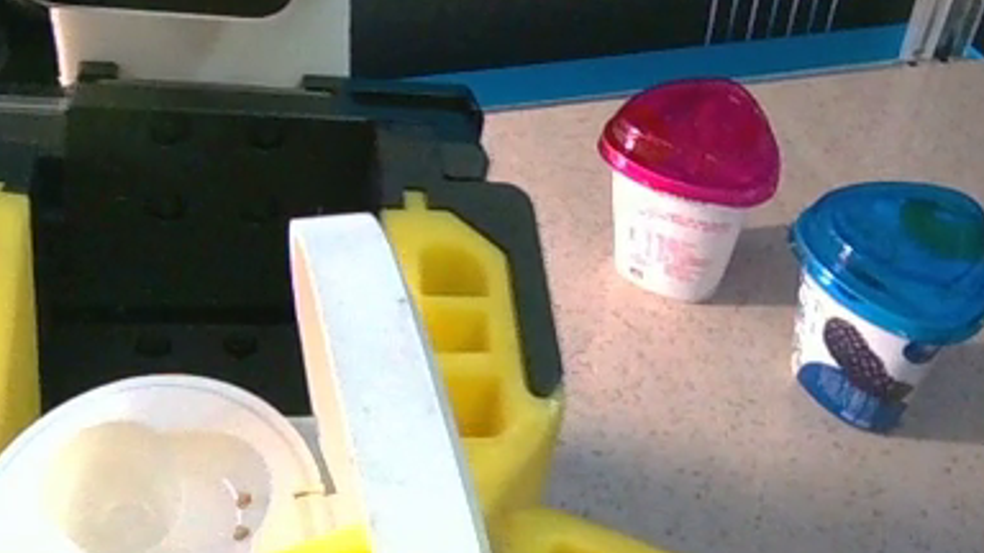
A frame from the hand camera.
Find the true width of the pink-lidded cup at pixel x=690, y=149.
9.2 cm
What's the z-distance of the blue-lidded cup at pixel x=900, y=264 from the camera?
47.6 cm
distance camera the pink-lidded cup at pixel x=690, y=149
54.7 cm
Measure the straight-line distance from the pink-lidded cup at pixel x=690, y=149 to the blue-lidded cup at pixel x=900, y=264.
12.4 cm
